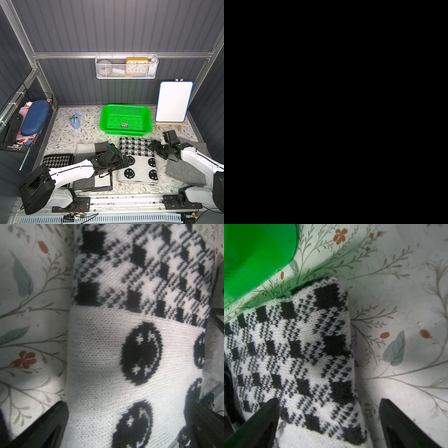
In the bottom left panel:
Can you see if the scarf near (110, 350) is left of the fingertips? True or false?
True
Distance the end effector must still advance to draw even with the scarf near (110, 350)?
Looks like 1.1 inches.
